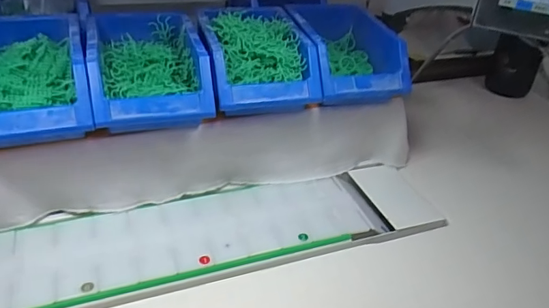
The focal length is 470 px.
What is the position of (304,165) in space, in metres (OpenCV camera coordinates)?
(0.041, 0.015, 0.634)

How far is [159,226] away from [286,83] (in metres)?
0.22

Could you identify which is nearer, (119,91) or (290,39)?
(119,91)

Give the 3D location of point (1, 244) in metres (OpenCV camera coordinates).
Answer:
(-0.284, 0.094, 0.494)

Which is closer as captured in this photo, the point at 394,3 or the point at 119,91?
the point at 119,91

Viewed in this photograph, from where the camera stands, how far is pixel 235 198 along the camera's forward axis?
58.5 centimetres

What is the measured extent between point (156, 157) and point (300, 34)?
0.23 metres

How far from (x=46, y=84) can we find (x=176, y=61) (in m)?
0.14

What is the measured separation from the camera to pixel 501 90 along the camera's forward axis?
0.94m

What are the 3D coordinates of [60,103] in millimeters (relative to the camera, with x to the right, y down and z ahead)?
(-218, -51, 486)

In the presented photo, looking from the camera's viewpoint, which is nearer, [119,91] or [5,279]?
[5,279]

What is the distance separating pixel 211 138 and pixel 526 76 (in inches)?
26.40

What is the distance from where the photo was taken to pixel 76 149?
515 millimetres

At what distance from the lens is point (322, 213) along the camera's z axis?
22.28 inches

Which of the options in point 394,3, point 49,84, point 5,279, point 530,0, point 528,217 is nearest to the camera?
point 5,279

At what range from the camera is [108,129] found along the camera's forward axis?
51.4 cm

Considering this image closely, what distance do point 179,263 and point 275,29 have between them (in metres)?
0.31

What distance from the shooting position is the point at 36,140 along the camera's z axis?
47.3cm

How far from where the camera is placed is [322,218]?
0.56 meters

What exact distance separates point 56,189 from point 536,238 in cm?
69.5

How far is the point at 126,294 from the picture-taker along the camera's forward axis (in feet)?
1.52

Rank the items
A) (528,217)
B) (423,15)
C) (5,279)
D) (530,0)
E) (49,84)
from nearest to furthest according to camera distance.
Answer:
(5,279), (49,84), (530,0), (528,217), (423,15)

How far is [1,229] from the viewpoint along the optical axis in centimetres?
51.5
